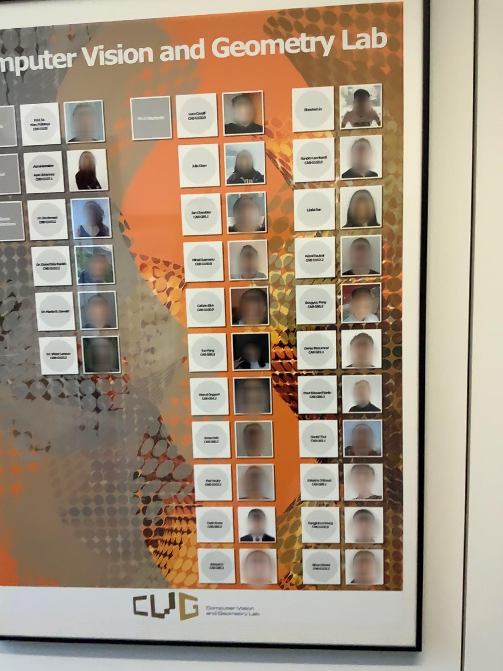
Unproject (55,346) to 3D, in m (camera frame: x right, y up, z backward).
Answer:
(-0.39, -0.04, -1.11)

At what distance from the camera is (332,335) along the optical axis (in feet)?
3.49

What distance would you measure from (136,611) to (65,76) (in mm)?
1076

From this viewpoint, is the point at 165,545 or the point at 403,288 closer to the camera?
the point at 403,288

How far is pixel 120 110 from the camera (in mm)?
1043

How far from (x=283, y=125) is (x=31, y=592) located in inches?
42.5

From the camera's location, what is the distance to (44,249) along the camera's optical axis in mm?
1088

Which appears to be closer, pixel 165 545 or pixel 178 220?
pixel 178 220

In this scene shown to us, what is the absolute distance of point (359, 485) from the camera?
110 cm

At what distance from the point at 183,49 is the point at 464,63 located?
51cm

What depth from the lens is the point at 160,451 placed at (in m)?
1.12

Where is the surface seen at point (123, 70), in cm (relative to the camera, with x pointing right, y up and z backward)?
(-24, 48, -103)

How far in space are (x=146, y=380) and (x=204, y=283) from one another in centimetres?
22

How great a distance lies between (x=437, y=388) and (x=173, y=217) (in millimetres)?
605

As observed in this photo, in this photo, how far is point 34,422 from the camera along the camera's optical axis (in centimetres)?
114

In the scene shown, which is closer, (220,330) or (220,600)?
(220,330)

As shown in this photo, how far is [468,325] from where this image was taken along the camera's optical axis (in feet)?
3.49

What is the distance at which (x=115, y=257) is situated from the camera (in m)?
1.08

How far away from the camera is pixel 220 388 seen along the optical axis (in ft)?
3.59

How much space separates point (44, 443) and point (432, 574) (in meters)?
0.83

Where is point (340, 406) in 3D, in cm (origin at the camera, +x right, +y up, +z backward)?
(17, -15, -108)
